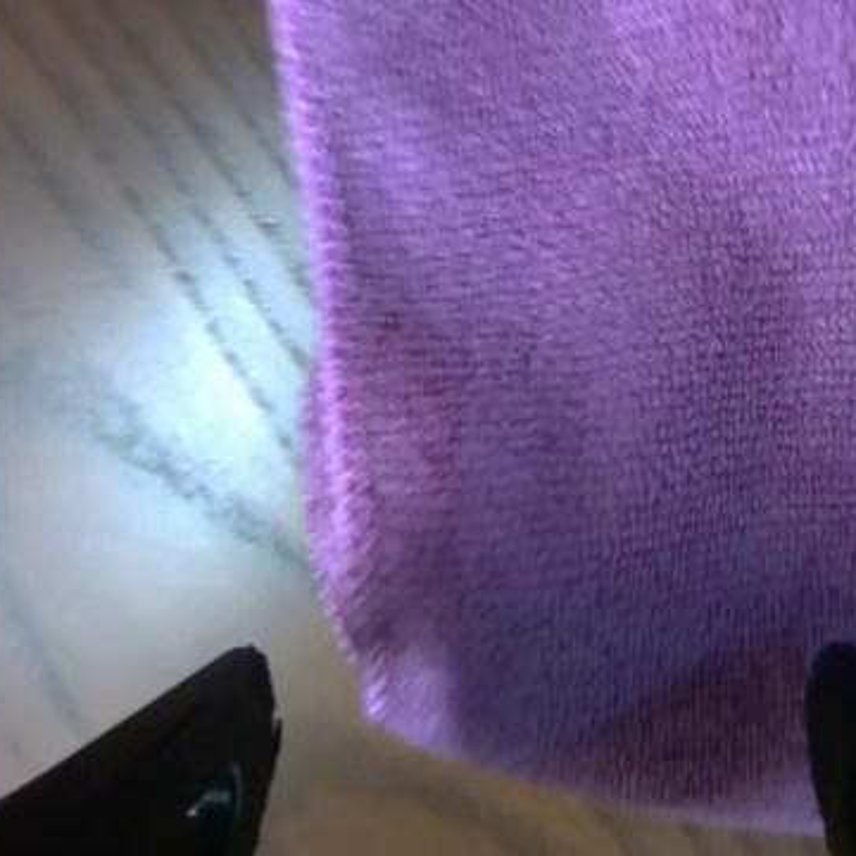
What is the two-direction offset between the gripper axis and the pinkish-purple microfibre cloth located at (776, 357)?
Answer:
Right 1.3 inches, then up 1.4 inches
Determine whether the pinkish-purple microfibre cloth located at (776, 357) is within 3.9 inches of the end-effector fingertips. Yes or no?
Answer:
Yes
